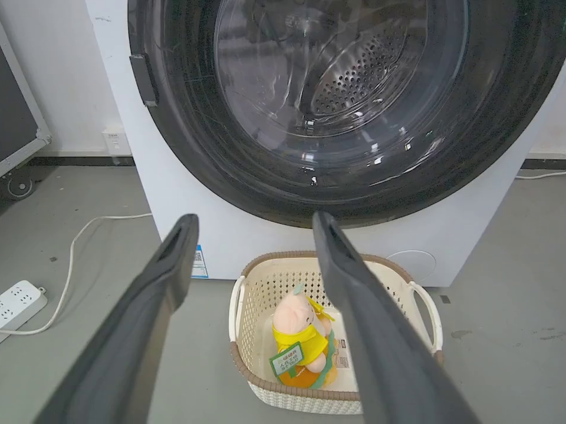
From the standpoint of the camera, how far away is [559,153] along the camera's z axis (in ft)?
3.335

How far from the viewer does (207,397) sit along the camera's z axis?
0.491m

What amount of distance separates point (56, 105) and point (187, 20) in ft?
3.159

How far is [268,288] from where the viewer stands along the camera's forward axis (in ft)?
1.843

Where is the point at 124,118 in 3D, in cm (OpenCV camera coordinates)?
(-23.4, -13.8, 40.1)

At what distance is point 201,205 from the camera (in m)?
0.506

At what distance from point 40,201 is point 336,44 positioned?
43.93 inches

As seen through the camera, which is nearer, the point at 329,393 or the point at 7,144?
the point at 329,393

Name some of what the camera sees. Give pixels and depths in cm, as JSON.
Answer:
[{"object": "door", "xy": [349, 106], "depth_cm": 43.3}]

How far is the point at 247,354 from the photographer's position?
0.436m

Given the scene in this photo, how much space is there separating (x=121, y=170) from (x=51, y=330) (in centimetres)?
68.6

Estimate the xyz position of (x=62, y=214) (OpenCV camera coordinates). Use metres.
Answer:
(-0.731, 0.010, 0.892)

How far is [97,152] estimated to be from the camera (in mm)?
1083

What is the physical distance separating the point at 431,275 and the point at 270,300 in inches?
13.19

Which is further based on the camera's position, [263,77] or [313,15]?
[263,77]

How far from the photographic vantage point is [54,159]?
43.67 inches

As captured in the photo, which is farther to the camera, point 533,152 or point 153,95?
point 533,152

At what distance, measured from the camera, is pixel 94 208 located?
90.7 centimetres
